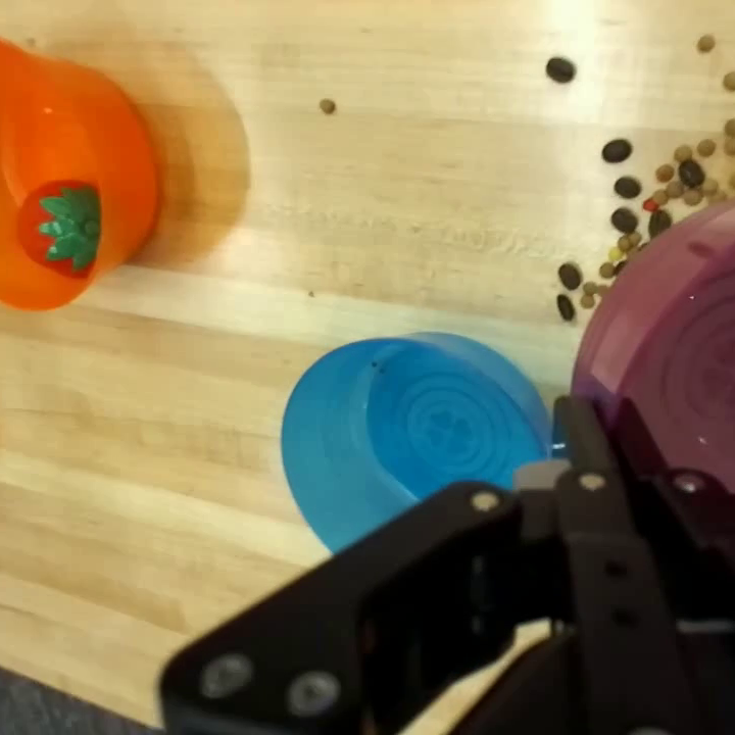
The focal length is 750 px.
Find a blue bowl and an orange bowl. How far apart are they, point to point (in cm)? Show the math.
Blue bowl: pixel (434, 419), depth ≈ 33.8 cm
Orange bowl: pixel (86, 133), depth ≈ 30.3 cm
Difference in the image plane ≈ 18.2 cm
Depth difference = 33.8 - 30.3 = 3.5 cm
Total distance = √(difference in the image plane² + depth difference²) = √(18.2² + 3.5²) = 18.5 cm
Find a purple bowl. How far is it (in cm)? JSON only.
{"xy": [730, 346], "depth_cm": 19.9}
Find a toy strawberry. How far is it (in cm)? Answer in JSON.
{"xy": [64, 227], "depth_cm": 32.5}
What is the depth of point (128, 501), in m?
0.439
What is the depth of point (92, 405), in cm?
42.1
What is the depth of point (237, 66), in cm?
31.5
